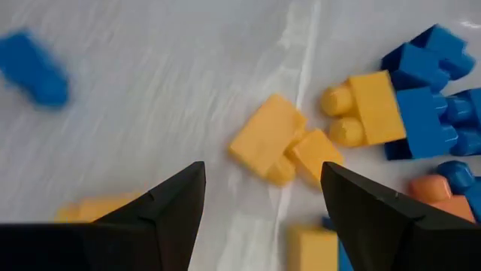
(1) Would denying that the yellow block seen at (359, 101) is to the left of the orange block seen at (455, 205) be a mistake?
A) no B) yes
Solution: B
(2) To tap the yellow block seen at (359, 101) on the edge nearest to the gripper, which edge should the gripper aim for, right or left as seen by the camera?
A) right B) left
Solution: B
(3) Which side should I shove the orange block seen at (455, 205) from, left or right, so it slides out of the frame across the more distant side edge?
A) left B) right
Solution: B
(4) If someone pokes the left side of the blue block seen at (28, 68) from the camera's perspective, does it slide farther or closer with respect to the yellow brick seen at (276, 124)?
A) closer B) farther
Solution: A
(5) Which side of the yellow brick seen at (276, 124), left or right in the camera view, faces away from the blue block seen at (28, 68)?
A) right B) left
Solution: A
